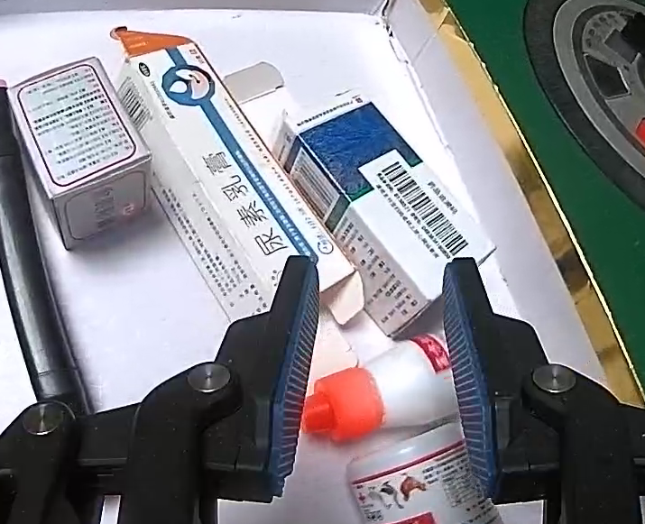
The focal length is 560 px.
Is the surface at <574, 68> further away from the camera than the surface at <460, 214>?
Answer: Yes.
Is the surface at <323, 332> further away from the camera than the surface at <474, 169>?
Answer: No.
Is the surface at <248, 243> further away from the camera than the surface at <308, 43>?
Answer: No.
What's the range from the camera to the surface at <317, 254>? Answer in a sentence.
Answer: Its depth is about 7 inches.
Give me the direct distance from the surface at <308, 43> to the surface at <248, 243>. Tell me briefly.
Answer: Just about 5 inches.
